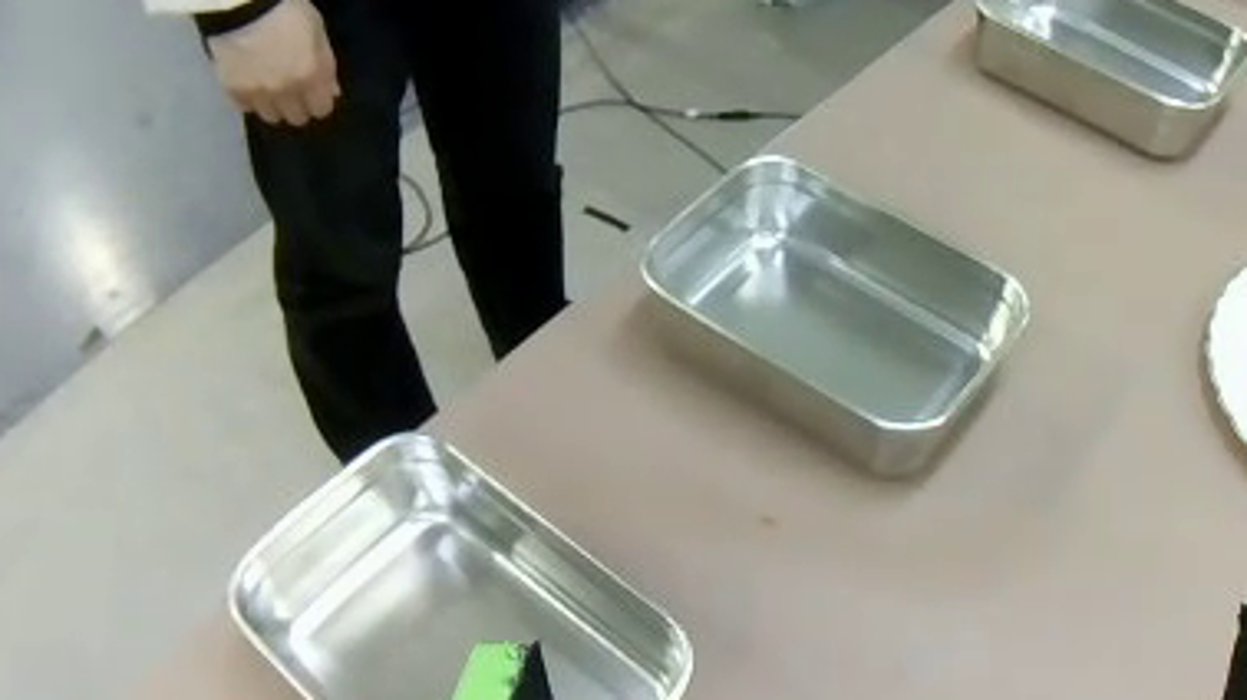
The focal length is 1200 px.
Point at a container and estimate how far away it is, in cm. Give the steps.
Location: (849, 321)
Edge pixels: (682, 215), (979, 398)
Span in pixels = √((979 − 682)² + (398 − 215)²) = 349 px
Real span ≈ 18.8 cm
Distance = focal length × real span ÷ span in pixels = 1200 × 18.8 ÷ 349 = 64.6 cm
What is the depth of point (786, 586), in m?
0.556
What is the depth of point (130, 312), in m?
1.770
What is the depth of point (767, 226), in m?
0.670
